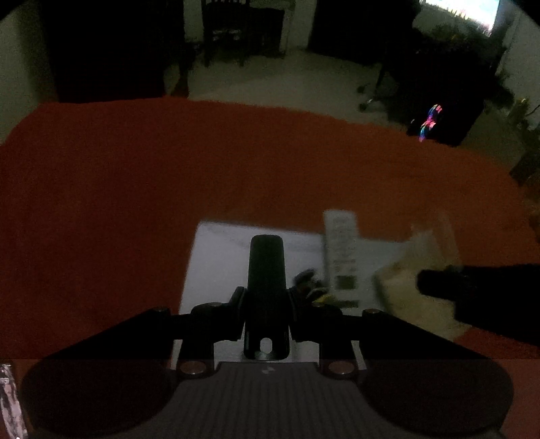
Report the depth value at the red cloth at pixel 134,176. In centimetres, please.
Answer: Approx. 42.8 centimeters
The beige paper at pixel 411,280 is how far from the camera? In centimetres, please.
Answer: Approx. 28.9 centimeters
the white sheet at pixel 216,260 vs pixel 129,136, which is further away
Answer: Pixel 129,136
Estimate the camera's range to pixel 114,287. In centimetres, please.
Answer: Approx. 31.3 centimeters
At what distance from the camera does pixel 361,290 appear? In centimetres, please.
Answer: Approx. 30.6 centimeters
